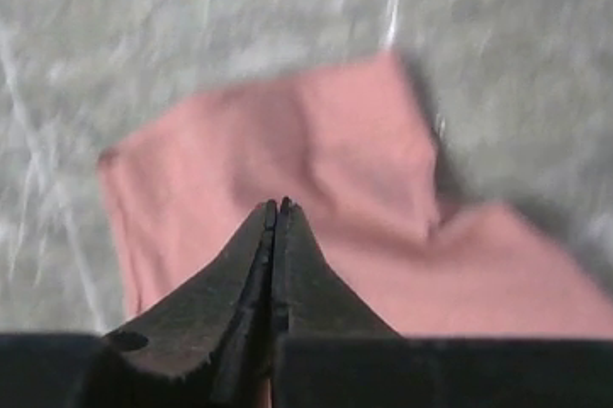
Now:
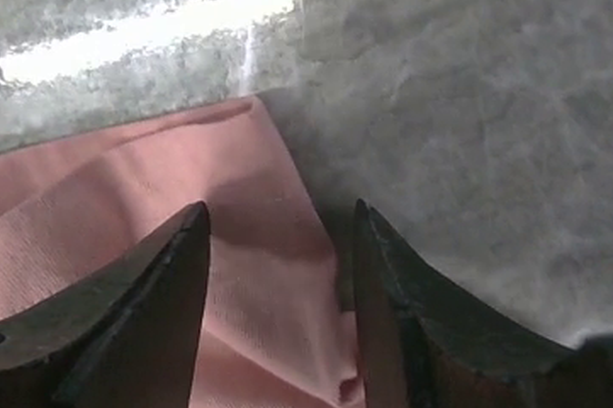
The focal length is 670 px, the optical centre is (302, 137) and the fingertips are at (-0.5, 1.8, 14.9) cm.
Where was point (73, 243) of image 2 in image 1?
[269, 139]
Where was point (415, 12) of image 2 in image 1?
out of view
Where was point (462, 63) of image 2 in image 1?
[524, 29]
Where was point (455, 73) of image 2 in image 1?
[520, 35]
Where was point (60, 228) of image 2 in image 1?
[262, 131]
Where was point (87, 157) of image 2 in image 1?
[285, 88]
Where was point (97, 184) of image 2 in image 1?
[289, 104]
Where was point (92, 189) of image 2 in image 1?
[286, 107]
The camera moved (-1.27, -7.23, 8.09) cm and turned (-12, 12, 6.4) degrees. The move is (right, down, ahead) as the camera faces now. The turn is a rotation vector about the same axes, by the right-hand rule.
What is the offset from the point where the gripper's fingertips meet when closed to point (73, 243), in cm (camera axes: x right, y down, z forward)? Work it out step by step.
In image 1: (269, 139)
Lens distortion: small
Corrected for the turn = (269, 139) rotated by (12, -12, -6.4) degrees = (115, 6)
Disparity in y = 6 - 243 = -237 px
Pixels from centre = 6 - 137 = -131 px
Depth = (focal length * move down - pixels from centre * move ahead) / disparity = (670 * (-7.23) - (-131) * 8.09) / (-237) = (-4844.1 - (-1059.79)) / (-237) = -3784.31 / (-237) = 16.0 cm
Right of the camera = (x - centre x) * depth / focal length = (73 - 302) * 16.0 / 670 = -5.5 cm
Down from the camera = (y - centre y) * depth / focal length = (243 - 137) * 16.0 / 670 = 2.5 cm
From the fingertips = (right, down, depth) - fingertips = (-5.5, 2.5, 16.0) - (-0.5, 1.8, 14.9) = (-5.0, 0.7, 1.1) cm
Would the fingertips close on that exact spot? maybe
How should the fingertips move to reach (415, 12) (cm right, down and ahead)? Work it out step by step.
In image 1: out of view, so can't triangulate
Depth by eye ~ 13.6 cm
Right of the camera = (x - centre x) * depth / focal length = (415 - 302) * 13.6 / 670 = 2.3 cm
Down from the camera = (y - centre y) * depth / focal length = (12 - 137) * 13.6 / 670 = -2.5 cm
From the fingertips = (right, down, depth) - fingertips = (2.3, -2.5, 13.6) - (-0.5, 1.8, 14.9) = (2.8, -4.3, -1.3) cm
Would the fingertips close on that exact spot? no
